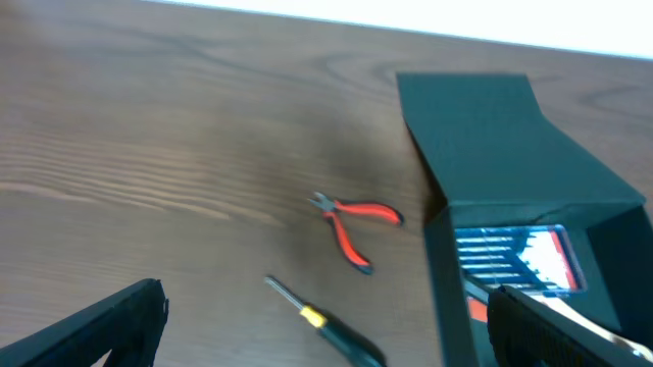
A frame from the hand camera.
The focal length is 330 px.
- For the next grasp on the black-handled screwdriver, shift left or shift right?
A) right
B) left
- A
- Teleop check: in the wrist view, should I jog up or down to line up with the black-handled screwdriver, and how far?
A) 19.9 centimetres down
B) 19.9 centimetres up
- A
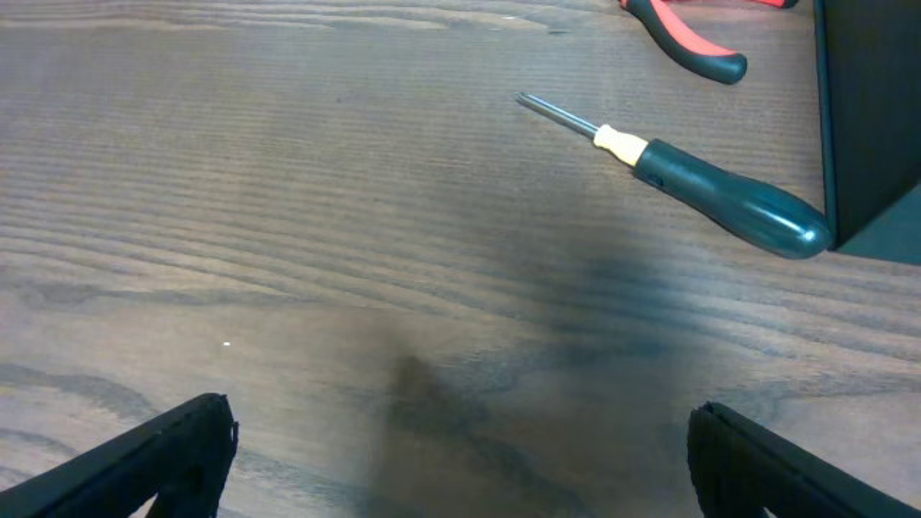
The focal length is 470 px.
- For the next grasp on the dark-handled screwdriver at pixel x=753, y=207, shift left or shift right?
A) right
B) left
- A
- Teleop check: in the wrist view, should I jog up or down to line up with the dark-handled screwdriver at pixel x=753, y=207, and how far (cm)?
- 1.1 centimetres up.
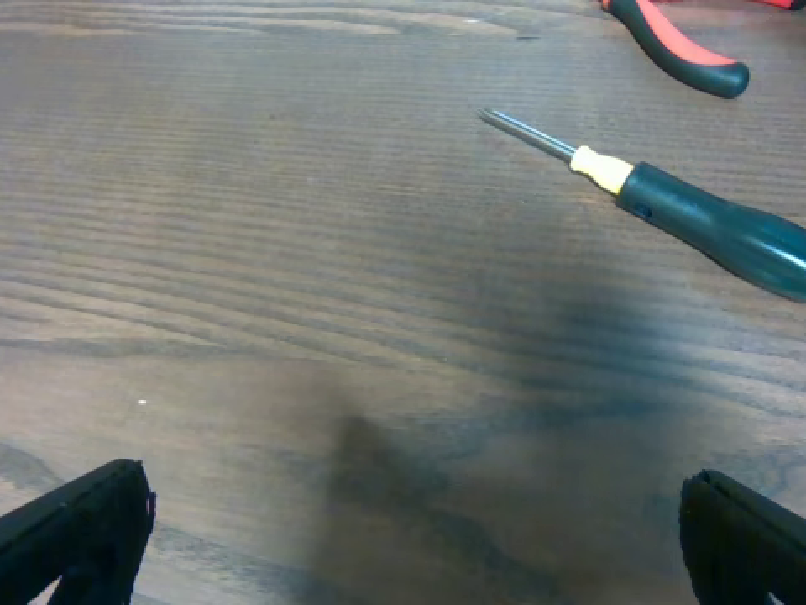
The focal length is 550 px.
- For the next grasp on the dark-handled screwdriver at pixel x=753, y=242, shift left or shift right?
A) left
B) right
- B
- Teleop check: in the wrist view, should I jog up or down to line up with the dark-handled screwdriver at pixel x=753, y=242, and how far (cm)?
- 1.1 centimetres up.
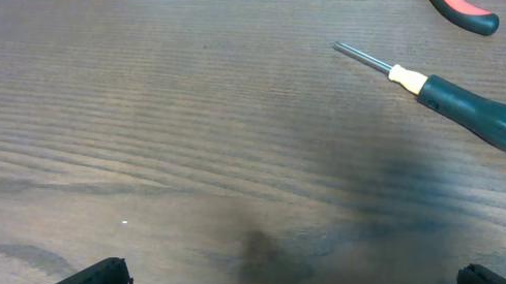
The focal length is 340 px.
- For the next grasp on the dark-handled screwdriver at pixel x=503, y=124, shift left or shift right?
A) right
B) left
- A
- Teleop check: in the wrist view, should I jog up or down to line up with the dark-handled screwdriver at pixel x=503, y=124, and how far (cm)?
- 1.1 centimetres up.
